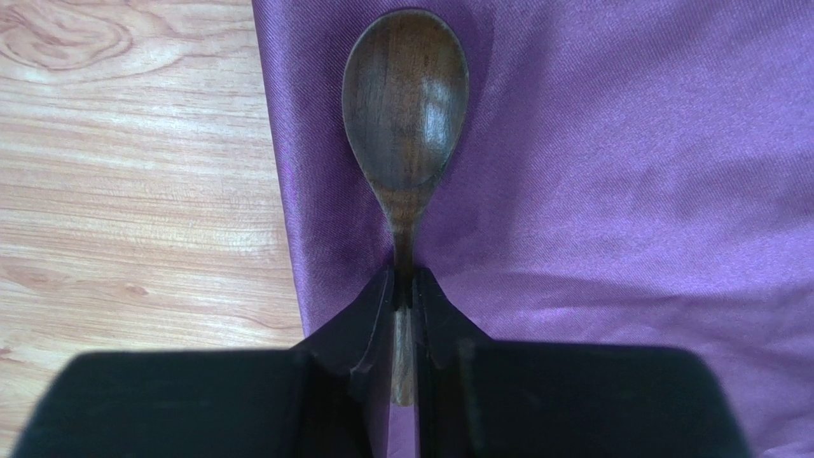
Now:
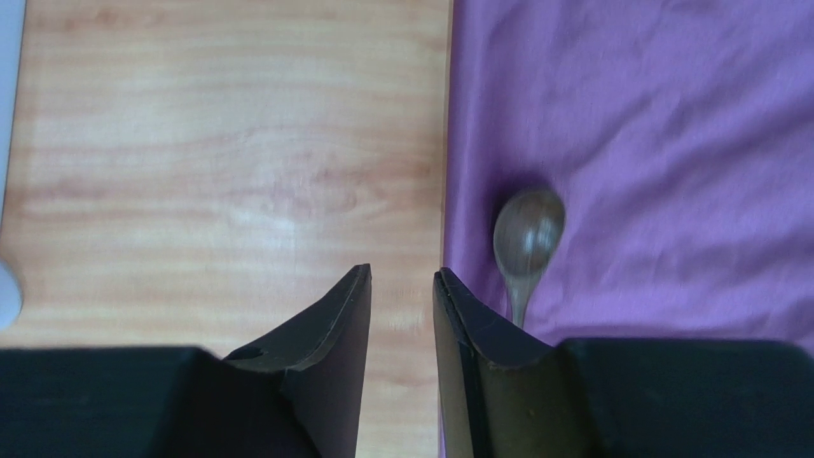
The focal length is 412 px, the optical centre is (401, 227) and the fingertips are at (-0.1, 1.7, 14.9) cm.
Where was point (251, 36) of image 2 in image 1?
out of view
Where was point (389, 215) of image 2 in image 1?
[188, 68]
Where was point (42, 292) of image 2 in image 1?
out of view
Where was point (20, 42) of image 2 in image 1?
out of view
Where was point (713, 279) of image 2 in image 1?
[734, 218]
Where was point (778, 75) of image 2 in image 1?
out of view
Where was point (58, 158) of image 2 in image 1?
out of view
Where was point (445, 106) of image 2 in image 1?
out of view
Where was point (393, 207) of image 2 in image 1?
[193, 55]
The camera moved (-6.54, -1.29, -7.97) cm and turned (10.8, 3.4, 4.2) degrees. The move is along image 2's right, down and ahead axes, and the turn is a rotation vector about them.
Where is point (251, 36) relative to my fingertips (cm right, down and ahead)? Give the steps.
In image 1: out of view, so can't triangulate
Depth by eye ≈ 17.0 cm
Right of the camera ≈ -6.3 cm
Down from the camera ≈ -8.0 cm
From the fingertips = (right, down, depth) - fingertips = (-6.3, -8.0, 17.0) - (-0.1, 1.7, 14.9) = (-6.2, -9.7, 2.1) cm
Would closing now pinch that exact spot? no
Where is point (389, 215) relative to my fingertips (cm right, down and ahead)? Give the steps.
In image 1: (188, 68)
Lens distortion: small
Without the rotation = (188, 68) rotated by (-10.8, -3.4, -4.2) degrees = (159, 165)
Parallax in x = 159 - 389 = -230 px
Pixels from centre = 159 - 401 = -242 px
Depth = (focal length * move right - pixels from centre * move ahead) / parallax = (412 * (-6.54) - (-242) * (-7.97)) / (-230) = (-2694.48 - 1928.74) / (-230) = -4623.22 / (-230) = 20.1 cm
Right of the camera = (x - centre x) * depth / focal length = (389 - 401) * 20.1 / 412 = -0.6 cm
Down from the camera = (y - centre y) * depth / focal length = (215 - 227) * 20.1 / 412 = -0.6 cm
From the fingertips = (right, down, depth) - fingertips = (-0.6, -0.6, 20.1) - (-0.1, 1.7, 14.9) = (-0.5, -2.3, 5.2) cm
Would closing now pinch that exact spot? no
